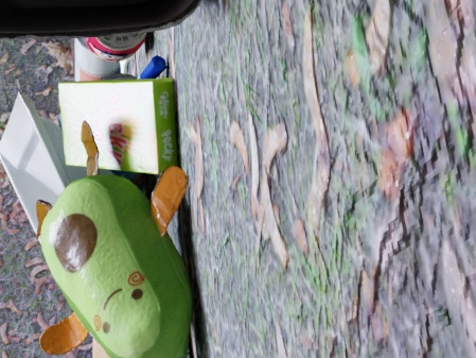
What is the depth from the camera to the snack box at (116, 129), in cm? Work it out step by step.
Opposite edges: (60, 124), (176, 124)
Actual size across the line of sight ~ 11.1 cm
Size in the image = 176 - 60 = 116 px
Focal length ~ 970 px
Distance = focal length * actual size / size in the image = 970 * 11.1 / 116 = 92.8 cm
